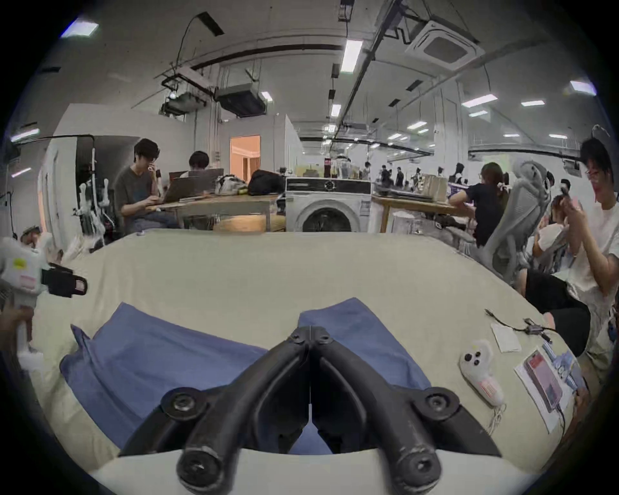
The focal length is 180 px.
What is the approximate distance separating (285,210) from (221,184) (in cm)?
48.6

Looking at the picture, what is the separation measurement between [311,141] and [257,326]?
815.3cm

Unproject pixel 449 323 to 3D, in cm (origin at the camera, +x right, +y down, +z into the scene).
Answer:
(30.6, 16.6, 30.2)

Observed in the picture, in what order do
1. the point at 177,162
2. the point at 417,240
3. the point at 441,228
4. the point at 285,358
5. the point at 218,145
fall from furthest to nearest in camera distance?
the point at 218,145
the point at 177,162
the point at 441,228
the point at 417,240
the point at 285,358

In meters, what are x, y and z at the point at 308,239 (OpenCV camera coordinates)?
(-0.005, -0.039, 0.835)

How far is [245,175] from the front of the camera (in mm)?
5726

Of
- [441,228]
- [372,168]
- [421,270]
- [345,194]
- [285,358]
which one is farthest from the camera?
[372,168]

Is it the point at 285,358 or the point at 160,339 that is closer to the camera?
the point at 285,358

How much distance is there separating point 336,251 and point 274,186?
27.06 inches

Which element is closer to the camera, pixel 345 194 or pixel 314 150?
pixel 345 194

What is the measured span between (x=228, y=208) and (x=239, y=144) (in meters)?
5.632

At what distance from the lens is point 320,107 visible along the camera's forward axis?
243.71 inches

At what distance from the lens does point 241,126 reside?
16.326 feet

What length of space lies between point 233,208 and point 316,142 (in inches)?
290.23

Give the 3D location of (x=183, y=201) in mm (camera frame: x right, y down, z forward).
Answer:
(-789, -290, 953)

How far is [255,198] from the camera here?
3.323 feet

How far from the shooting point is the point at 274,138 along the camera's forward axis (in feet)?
17.120

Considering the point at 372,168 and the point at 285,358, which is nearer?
the point at 285,358

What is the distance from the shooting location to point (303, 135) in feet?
22.659

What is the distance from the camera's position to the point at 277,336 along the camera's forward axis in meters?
0.299

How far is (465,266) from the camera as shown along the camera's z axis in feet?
1.837

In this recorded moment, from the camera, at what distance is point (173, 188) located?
3.130 ft

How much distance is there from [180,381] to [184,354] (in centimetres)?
5.5
